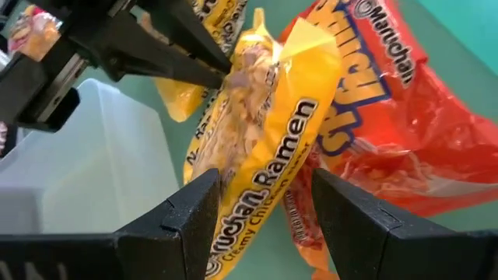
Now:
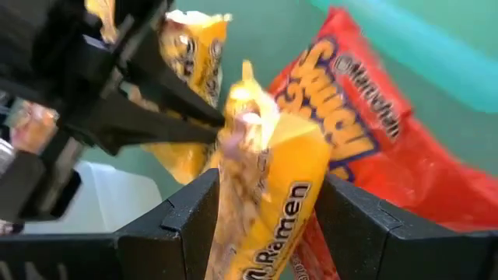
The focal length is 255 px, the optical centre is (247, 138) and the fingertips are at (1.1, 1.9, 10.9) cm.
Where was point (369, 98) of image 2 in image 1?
[387, 43]
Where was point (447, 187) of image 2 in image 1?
[454, 134]
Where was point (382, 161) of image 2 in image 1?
[392, 106]
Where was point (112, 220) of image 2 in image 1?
[114, 140]
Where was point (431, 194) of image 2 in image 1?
[437, 140]
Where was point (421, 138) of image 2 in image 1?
[433, 84]
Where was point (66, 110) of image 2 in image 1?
[72, 19]
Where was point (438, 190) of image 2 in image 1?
[445, 137]
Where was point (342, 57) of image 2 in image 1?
[364, 1]
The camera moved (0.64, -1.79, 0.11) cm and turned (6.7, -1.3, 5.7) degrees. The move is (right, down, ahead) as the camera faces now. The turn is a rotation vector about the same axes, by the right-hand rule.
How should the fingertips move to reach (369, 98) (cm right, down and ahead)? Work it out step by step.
In image 1: (387, 43)
Lens distortion: small
Corrected for the turn = (387, 43) rotated by (-6.7, 1.3, -5.7) degrees = (381, 62)
Disparity in y = 62 - 98 = -36 px
Pixels from centre = 62 - 138 = -76 px
Depth = (focal length * move down - pixels from centre * move ahead) / disparity = (255 * (-1.79) - (-76) * 0.11) / (-36) = (-456.45 - (-8.36)) / (-36) = -448.09 / (-36) = 12.4 cm
Right of the camera = (x - centre x) * depth / focal length = (369 - 247) * 12.4 / 255 = 5.9 cm
Down from the camera = (y - centre y) * depth / focal length = (98 - 138) * 12.4 / 255 = -1.9 cm
Offset = (right, down, depth) - fingertips = (5.9, -1.9, 12.4) - (1.1, 1.9, 10.9) = (4.8, -3.8, 1.5) cm
Would the fingertips close on that exact spot? no
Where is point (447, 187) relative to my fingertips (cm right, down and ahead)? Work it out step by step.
In image 1: (454, 134)
Lens distortion: small
Corrected for the turn = (454, 134) rotated by (-6.7, 1.3, -5.7) degrees = (464, 143)
Disparity in y = 143 - 187 = -44 px
Pixels from centre = 143 - 138 = 5 px
Depth = (focal length * move down - pixels from centre * move ahead) / disparity = (255 * (-1.79) - 5 * 0.11) / (-44) = (-456.45 - 0.55) / (-44) = -457 / (-44) = 10.4 cm
Right of the camera = (x - centre x) * depth / focal length = (447 - 247) * 10.4 / 255 = 8.2 cm
Down from the camera = (y - centre y) * depth / focal length = (187 - 138) * 10.4 / 255 = 2.0 cm
Offset = (right, down, depth) - fingertips = (8.2, 2.0, 10.4) - (1.1, 1.9, 10.9) = (7.1, 0.1, -0.5) cm
Would the fingertips close on that exact spot? no
